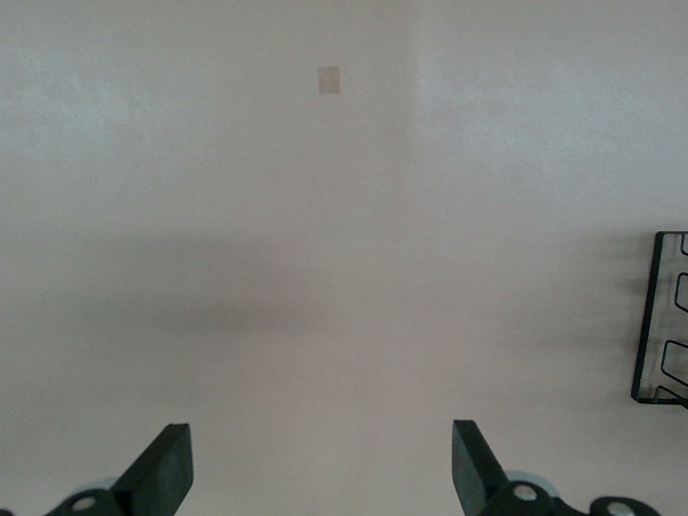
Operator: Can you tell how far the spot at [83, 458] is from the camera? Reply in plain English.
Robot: The distance from the camera to the spot at [83, 458] is 24.2 inches.
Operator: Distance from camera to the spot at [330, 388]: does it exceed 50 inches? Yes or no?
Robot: No
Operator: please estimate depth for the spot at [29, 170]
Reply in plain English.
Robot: The image puts the spot at [29, 170] at a depth of 21.4 inches.
